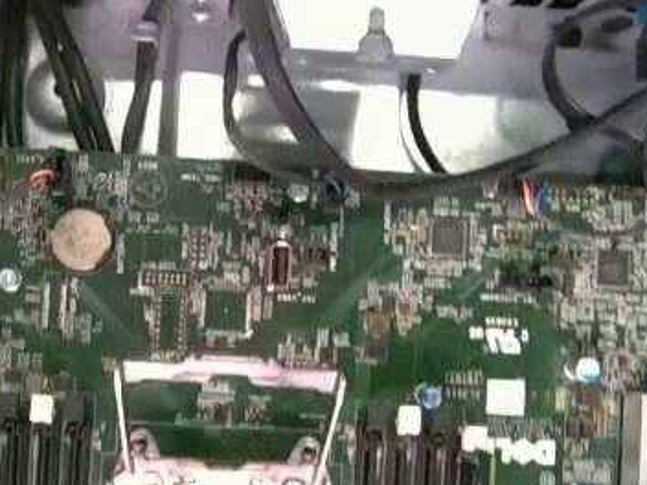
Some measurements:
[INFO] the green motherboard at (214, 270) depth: 0.242 m
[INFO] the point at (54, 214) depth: 0.236 m
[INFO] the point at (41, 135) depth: 0.254 m
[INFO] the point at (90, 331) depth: 0.234 m
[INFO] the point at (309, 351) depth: 0.244 m
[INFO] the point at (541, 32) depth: 0.285 m
